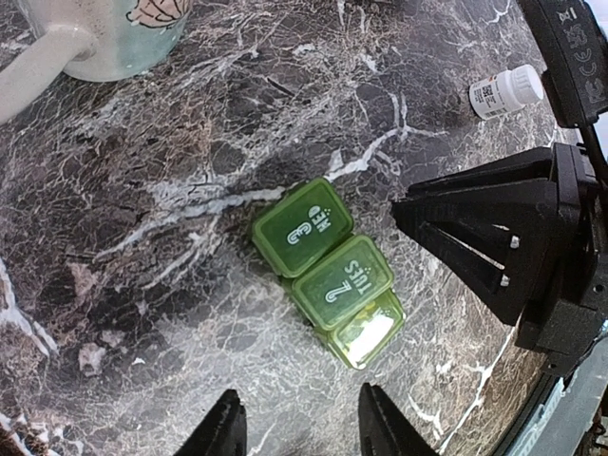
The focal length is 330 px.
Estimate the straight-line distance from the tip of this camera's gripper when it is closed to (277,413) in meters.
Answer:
0.076

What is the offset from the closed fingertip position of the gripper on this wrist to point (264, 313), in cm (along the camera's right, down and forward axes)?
(-1.7, -1.3, 6.1)

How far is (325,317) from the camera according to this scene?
0.446ft

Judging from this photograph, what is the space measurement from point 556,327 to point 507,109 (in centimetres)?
19.0

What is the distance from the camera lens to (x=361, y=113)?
18.1 cm

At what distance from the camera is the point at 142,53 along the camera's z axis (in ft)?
0.368

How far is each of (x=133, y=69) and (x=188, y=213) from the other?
7.1cm

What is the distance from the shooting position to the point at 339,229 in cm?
14.0

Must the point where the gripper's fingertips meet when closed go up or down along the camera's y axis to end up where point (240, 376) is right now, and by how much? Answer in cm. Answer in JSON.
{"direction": "down", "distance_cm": 1.8}

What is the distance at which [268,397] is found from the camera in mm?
152

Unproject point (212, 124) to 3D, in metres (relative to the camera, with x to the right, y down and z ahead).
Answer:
(-0.039, -0.049, 0.145)

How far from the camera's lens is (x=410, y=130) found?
0.197m

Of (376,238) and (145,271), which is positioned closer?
(145,271)

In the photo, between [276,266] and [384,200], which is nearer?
[276,266]

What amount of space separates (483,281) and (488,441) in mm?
246

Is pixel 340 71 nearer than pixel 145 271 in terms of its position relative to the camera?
No

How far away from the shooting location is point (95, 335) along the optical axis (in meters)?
0.120

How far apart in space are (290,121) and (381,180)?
0.209 ft

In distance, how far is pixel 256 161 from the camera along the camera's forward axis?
15.3 cm

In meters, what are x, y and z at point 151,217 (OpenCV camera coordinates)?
(-0.063, -0.005, 0.133)

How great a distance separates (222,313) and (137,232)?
2.11 inches

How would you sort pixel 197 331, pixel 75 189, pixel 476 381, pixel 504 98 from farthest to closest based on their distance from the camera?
pixel 476 381, pixel 504 98, pixel 197 331, pixel 75 189

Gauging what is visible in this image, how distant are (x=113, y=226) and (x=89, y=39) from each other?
0.077 m

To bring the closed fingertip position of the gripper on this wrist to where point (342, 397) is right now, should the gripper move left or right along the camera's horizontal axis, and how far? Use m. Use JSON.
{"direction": "right", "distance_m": 0.025}

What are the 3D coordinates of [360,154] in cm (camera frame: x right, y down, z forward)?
(3.7, -4.2, 17.9)

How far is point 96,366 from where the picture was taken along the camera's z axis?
119 millimetres

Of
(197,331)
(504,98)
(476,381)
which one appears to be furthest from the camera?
(476,381)
